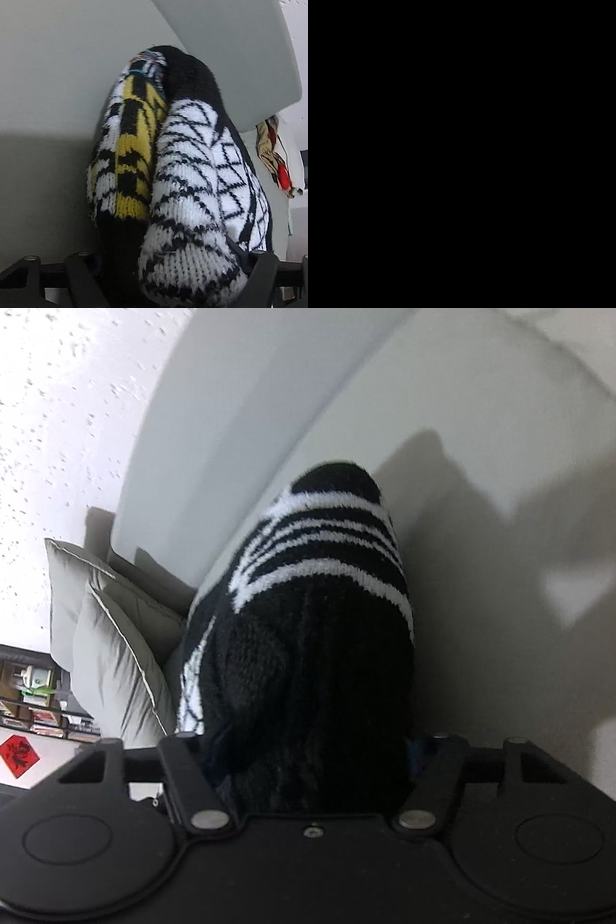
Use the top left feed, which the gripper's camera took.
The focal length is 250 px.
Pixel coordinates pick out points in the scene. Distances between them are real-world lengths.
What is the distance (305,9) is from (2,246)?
794mm

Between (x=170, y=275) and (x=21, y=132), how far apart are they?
0.129 m

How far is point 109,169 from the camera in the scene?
0.133 metres

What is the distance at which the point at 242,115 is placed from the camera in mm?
651

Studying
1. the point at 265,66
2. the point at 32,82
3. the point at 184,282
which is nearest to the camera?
the point at 184,282

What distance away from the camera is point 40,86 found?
0.173 metres

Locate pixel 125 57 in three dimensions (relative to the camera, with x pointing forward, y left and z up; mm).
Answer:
(288, 36, 118)

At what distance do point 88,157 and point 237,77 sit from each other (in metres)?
0.500

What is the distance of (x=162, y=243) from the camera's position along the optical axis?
0.096m

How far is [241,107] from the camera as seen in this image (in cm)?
63.2

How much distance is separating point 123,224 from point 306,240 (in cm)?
192.8

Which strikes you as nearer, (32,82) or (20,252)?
(20,252)

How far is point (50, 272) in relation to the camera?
0.275ft

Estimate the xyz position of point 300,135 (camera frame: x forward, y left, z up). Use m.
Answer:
(0.858, -0.566, 0.087)

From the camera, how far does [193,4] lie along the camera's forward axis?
463mm

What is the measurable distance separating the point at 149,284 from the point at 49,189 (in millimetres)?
100

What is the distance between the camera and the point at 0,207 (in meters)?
0.123

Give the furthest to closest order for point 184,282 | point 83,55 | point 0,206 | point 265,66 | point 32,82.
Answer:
point 265,66, point 83,55, point 32,82, point 0,206, point 184,282

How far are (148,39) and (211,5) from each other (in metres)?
0.225

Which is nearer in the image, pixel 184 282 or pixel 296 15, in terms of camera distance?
pixel 184 282

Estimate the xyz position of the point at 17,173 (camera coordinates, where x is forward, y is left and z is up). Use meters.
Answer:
(0.139, 0.085, -0.010)

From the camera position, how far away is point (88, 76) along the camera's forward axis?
0.731 feet
